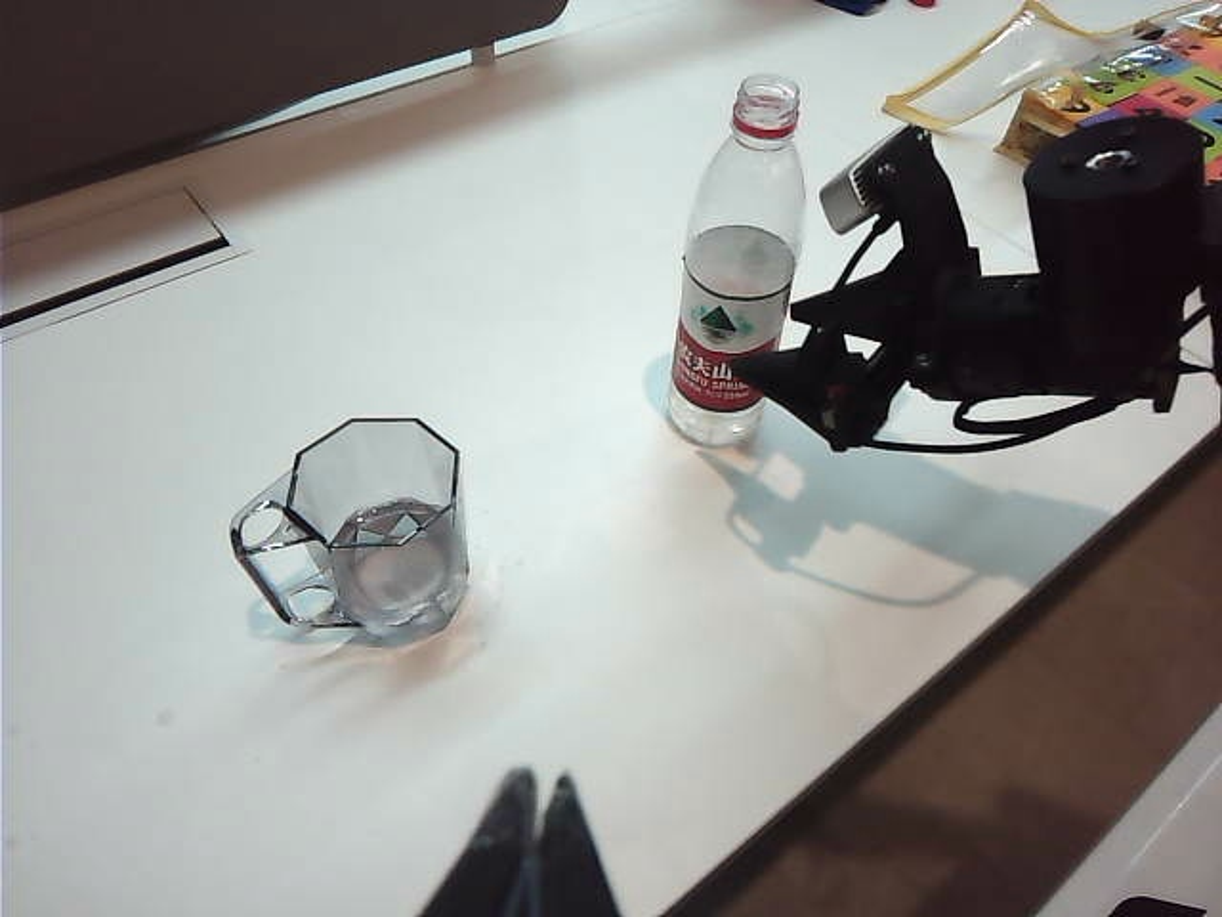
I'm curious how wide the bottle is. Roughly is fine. ~6 centimeters
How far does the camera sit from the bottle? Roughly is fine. ~44 centimeters
